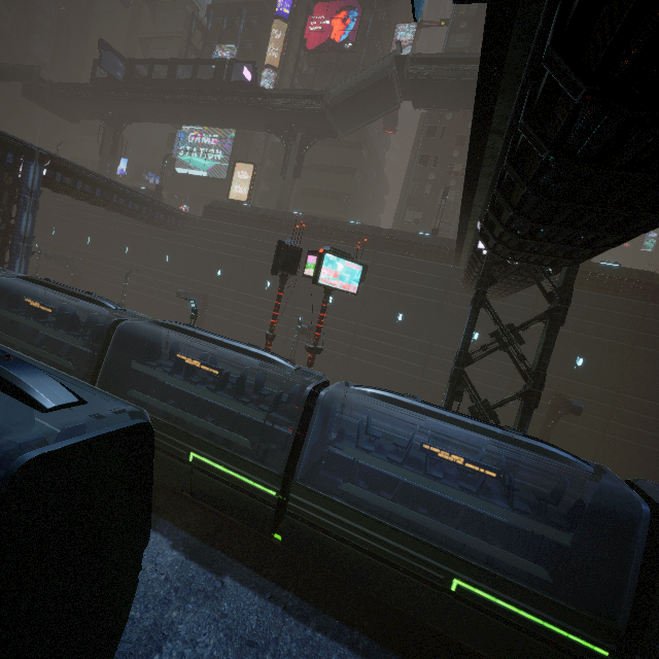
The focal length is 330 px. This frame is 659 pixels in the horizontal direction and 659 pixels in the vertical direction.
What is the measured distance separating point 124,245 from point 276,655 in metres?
38.9

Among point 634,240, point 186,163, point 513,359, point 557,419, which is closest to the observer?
point 513,359

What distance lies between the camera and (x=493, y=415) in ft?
39.1

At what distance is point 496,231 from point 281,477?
30.8 ft

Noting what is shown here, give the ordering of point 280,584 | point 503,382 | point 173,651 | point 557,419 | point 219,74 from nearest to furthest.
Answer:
1. point 173,651
2. point 280,584
3. point 557,419
4. point 503,382
5. point 219,74

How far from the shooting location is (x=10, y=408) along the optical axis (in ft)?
19.7

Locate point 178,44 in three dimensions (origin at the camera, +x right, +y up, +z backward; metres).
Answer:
(-24.05, 45.39, -52.53)

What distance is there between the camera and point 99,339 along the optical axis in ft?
43.6

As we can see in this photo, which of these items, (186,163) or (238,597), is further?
(186,163)

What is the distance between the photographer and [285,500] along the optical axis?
10.4 m

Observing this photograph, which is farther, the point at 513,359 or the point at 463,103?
the point at 463,103

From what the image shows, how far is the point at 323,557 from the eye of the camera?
942 cm

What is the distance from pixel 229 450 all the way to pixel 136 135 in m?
64.4

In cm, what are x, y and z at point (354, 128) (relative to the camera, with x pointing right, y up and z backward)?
(248, 1978, -3238)

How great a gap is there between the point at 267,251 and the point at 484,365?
20426 mm

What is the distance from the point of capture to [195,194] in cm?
4703

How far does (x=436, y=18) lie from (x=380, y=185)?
65.5m

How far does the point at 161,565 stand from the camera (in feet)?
30.8

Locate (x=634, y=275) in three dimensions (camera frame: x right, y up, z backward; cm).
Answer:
(1998, 354, -2156)

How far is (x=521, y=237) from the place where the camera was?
8.41m

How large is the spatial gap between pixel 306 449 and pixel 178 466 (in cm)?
475

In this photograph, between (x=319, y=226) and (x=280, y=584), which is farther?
(x=319, y=226)

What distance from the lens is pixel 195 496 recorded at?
11.0 meters
